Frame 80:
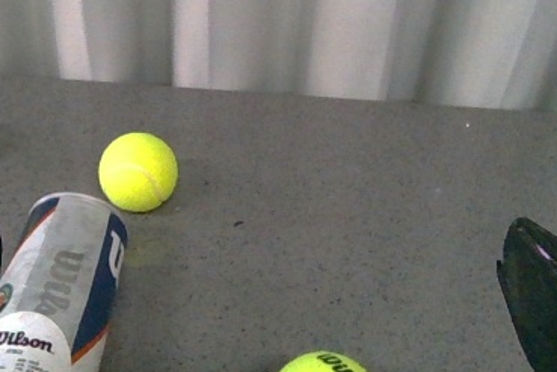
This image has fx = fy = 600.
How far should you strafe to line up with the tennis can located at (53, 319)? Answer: Left: 8.8 centimeters
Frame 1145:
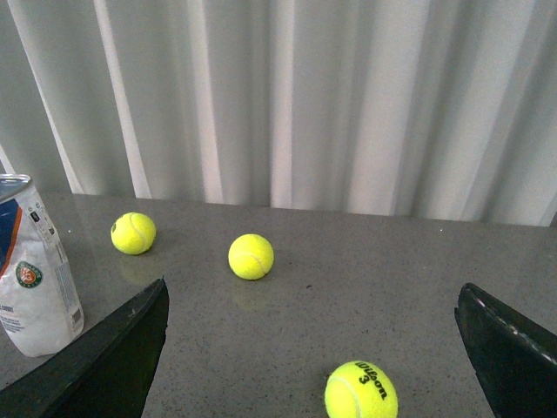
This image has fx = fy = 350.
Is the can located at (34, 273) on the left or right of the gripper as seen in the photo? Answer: Left
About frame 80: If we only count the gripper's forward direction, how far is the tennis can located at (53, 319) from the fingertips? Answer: 15.8 centimeters
